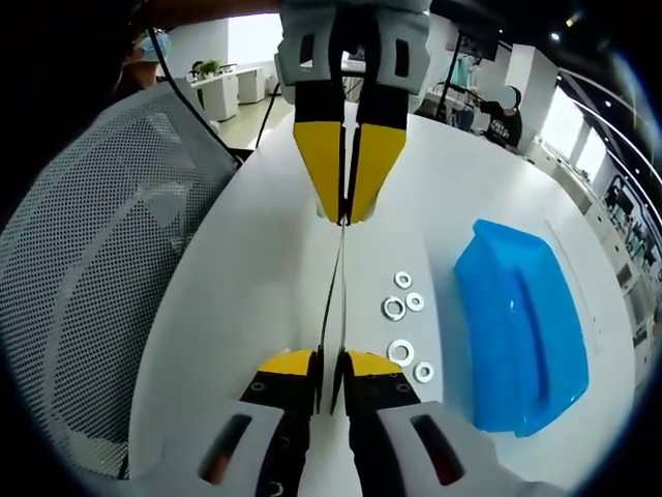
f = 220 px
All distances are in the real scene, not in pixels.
Prompt: how far away is the point at column 236, row 321 from the point at column 246, row 114
Reply in plain English.
Response: approx 3478 millimetres

Prompt: What's the range from the camera to the point at column 243, row 386? Reply in plain English.
Response: That's 109 millimetres.

Prompt: Assess if the point at column 446, row 198 is at a larger distance from the camera than the point at column 354, row 308. Answer yes or no.
Response: yes

Prompt: Say which is nearer to the lens: the point at column 375, row 71 or the point at column 246, row 114. Reply in plain English.
Response: That's the point at column 375, row 71.

Prompt: how far away is the point at column 236, row 321 from the camera in this shot
Reply in plain English.
Response: Somewhere near 136 millimetres.

Prompt: In three-dimensional space, how far apart are the point at column 354, row 308 and the point at column 446, row 198? Reply in plain English.
Response: Best guess: 207 millimetres.

Prompt: The point at column 458, row 296 is how far from the point at column 243, row 386? Reply in plain English.
Response: It comes to 179 millimetres.

Prompt: distance from camera to the point at column 458, row 296? Reply in plain English.
Response: About 165 millimetres.

